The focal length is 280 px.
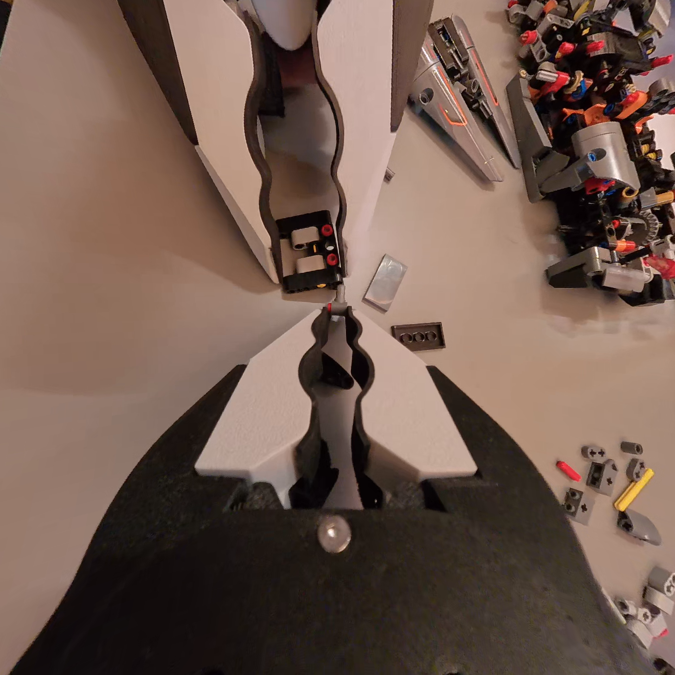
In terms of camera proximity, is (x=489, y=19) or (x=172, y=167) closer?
(x=172, y=167)

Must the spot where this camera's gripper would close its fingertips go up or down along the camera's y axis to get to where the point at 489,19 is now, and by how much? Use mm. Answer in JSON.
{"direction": "up", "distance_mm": 248}

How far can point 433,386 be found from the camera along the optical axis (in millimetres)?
86

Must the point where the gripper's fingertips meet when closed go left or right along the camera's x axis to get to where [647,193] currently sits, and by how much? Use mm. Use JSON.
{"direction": "right", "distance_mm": 214}

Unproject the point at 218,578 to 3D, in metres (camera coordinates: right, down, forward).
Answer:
(-0.018, 0.037, 0.044)

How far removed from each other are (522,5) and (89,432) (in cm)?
42.9

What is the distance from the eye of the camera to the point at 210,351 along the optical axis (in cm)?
13.8

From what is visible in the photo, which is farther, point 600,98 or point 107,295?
point 600,98

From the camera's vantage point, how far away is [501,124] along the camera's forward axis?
20.6 centimetres

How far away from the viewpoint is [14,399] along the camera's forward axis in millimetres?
116

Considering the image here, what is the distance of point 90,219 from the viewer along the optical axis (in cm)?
13.5

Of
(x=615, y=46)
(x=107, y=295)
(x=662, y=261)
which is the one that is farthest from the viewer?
(x=615, y=46)

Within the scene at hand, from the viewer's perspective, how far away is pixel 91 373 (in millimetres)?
124

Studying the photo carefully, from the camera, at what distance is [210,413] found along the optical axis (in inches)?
3.02

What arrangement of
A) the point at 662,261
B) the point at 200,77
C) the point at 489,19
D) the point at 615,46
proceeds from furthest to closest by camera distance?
the point at 489,19, the point at 615,46, the point at 662,261, the point at 200,77

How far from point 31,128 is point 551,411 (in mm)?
323

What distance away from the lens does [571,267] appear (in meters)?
0.184

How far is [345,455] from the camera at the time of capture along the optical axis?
145 millimetres

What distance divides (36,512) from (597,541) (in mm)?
289

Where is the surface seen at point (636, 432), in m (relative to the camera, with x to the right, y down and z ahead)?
(0.206, 0.066, 0.196)

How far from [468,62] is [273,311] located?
0.719 feet

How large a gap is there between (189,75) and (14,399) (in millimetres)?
142

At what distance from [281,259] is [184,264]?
4.9cm

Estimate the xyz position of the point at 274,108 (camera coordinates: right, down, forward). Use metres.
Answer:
(-0.036, -0.128, 0.159)

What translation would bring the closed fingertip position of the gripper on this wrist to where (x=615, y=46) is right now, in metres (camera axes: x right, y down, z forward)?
(0.192, -0.186, 0.044)

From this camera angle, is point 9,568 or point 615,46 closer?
point 9,568

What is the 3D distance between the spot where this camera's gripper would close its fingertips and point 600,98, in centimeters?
25.0
